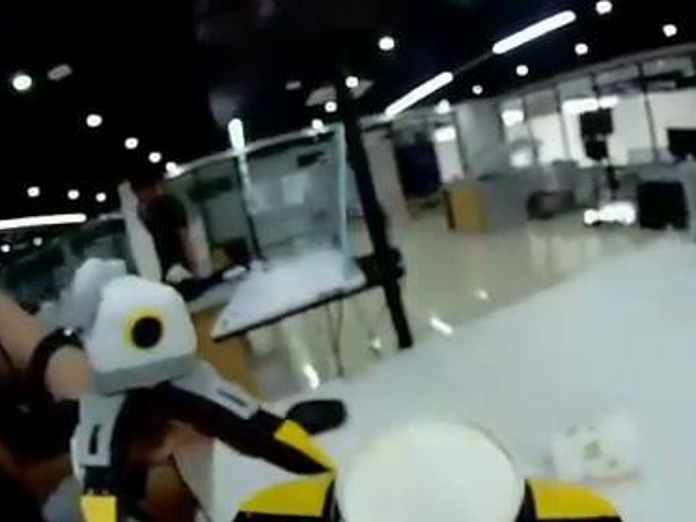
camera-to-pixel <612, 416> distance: 0.27 m
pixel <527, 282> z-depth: 3.07 m
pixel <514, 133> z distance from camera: 4.86 m
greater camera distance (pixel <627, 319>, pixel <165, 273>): pixel <165, 273>
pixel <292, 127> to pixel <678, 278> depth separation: 4.94 m
